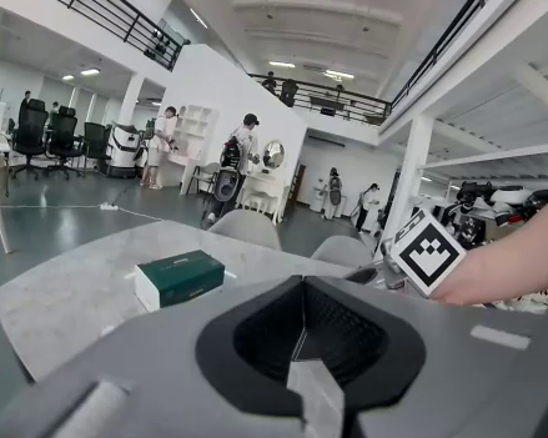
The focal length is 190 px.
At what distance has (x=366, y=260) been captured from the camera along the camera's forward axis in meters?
0.94

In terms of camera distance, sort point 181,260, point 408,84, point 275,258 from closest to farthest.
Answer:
point 181,260 → point 275,258 → point 408,84

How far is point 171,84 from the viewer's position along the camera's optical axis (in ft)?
13.26

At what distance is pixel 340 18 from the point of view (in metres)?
3.59

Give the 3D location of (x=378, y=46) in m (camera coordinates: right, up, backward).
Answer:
(3.485, 5.887, -4.160)

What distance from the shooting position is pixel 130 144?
11.359 feet

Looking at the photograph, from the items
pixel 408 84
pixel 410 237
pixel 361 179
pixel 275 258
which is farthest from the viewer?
pixel 361 179

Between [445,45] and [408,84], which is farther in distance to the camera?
[408,84]

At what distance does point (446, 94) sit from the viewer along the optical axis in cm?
127.5

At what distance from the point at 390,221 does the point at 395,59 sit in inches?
222.91

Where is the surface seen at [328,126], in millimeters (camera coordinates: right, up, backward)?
(1449, 2481, -4502)

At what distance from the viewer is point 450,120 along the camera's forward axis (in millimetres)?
2083

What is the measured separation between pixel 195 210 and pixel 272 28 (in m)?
7.26

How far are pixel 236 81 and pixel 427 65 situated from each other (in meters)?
4.11

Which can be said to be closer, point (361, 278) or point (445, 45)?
point (361, 278)

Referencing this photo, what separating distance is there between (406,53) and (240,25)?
632.0cm

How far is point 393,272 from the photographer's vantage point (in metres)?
0.19

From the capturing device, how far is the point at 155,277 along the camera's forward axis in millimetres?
328

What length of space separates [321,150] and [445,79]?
3820 mm

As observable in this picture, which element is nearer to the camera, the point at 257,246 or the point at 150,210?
the point at 257,246

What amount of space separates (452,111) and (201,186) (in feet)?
17.17

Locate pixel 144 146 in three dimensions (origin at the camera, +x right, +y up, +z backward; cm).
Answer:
(-306.7, 154.4, -380.6)

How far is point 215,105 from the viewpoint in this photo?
150.85 inches
